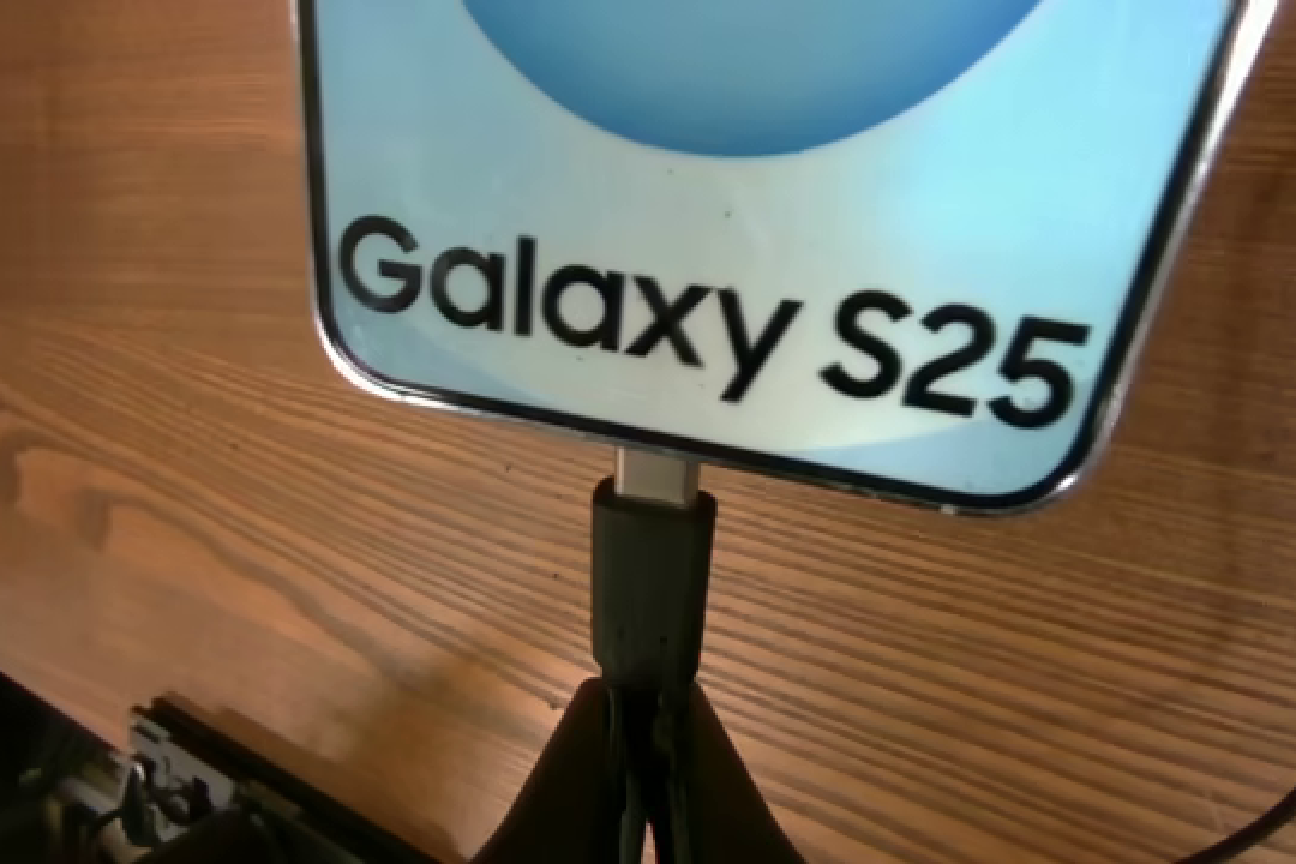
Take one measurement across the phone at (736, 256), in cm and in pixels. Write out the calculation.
Real span ≈ 7.1 cm
Endpoints: (315, 256), (1174, 256)
Span in pixels = 1174 - 315 = 859 px
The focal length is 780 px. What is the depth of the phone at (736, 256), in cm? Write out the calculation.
Depth = focal length * real span / span in pixels = 780 * 7.1 / 859 = 6.4 cm
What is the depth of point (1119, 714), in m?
0.245
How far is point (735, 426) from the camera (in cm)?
6.7
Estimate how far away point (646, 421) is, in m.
0.070
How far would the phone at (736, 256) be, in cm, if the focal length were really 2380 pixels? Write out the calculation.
Depth = focal length * real span / span in pixels = 2380 * 7.1 / 859 = 19.7 cm
